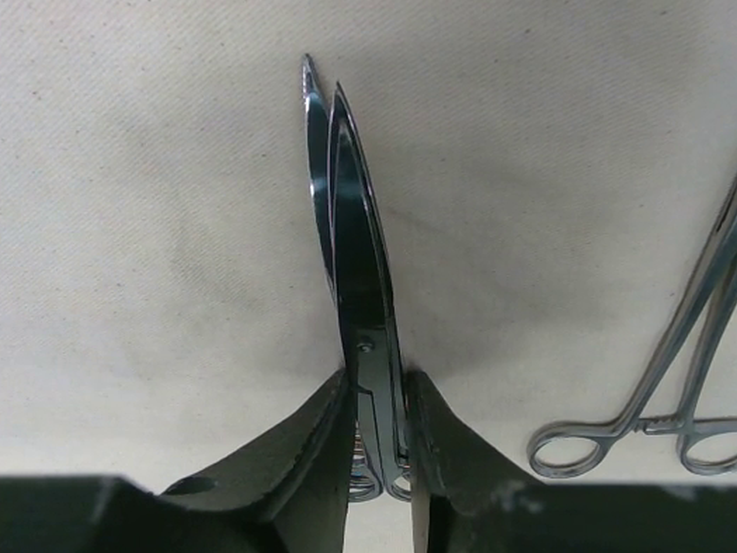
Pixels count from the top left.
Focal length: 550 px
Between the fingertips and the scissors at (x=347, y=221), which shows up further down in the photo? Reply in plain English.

The fingertips are further down in the photo.

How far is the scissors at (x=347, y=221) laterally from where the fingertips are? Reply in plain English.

The left/right displacement of the scissors at (x=347, y=221) relative to the tool tip is 0.5 cm to the left.

